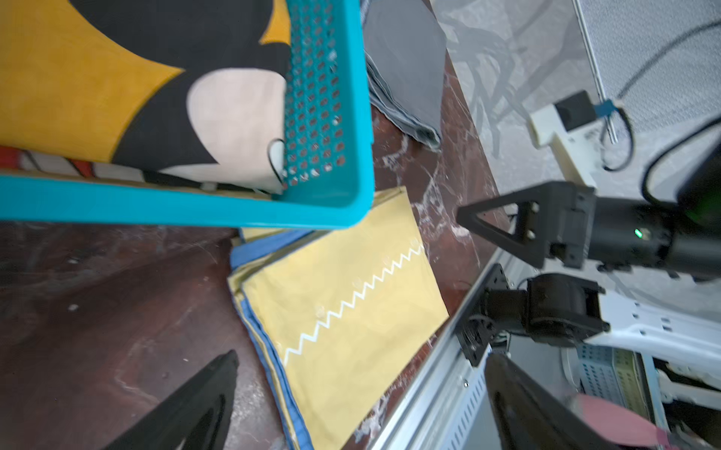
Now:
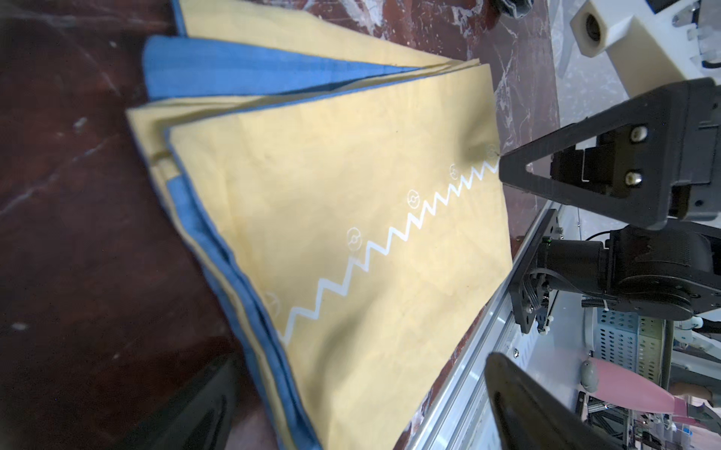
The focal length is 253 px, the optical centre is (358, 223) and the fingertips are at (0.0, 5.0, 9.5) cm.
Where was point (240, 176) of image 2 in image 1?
[264, 293]
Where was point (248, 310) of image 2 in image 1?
[268, 349]
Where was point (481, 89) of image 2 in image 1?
[400, 207]
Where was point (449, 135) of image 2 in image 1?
[381, 239]
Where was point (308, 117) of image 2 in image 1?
[292, 258]
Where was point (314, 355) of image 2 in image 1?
[299, 374]
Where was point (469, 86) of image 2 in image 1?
[391, 209]
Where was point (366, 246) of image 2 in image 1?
[327, 313]
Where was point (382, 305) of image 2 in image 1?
[340, 347]
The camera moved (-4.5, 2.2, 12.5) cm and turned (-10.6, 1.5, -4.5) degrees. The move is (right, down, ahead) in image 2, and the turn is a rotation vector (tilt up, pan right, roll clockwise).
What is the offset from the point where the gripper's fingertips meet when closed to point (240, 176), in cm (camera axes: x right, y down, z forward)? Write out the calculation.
In image 1: (264, 293)
Lens distortion: small, but non-square pixels can throw off triangulation
Depth by eye ≈ 8.7 cm
Right of the camera = (x − centre x) × depth / focal length = (240 − 358) × 8.7 / 253 = -4.1 cm
Down from the camera = (y − centre y) × depth / focal length = (176 − 223) × 8.7 / 253 = -1.6 cm
Offset = (right, down, depth) − fingertips = (-4.1, -1.6, 8.7) − (0.0, 5.0, 9.5) = (-4.1, -6.6, -0.8) cm
Would the fingertips close on that exact spot? no
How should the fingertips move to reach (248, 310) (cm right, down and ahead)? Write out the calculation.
In image 1: (268, 349)
Lens distortion: small, but non-square pixels can throw off triangulation
Depth by eye ≈ 9.0 cm
Right of the camera ≈ -3.9 cm
Down from the camera ≈ 2.9 cm
Offset = (right, down, depth) − fingertips = (-3.9, 2.9, 9.0) − (0.0, 5.0, 9.5) = (-3.9, -2.1, -0.5) cm
Would the fingertips close on that exact spot? no
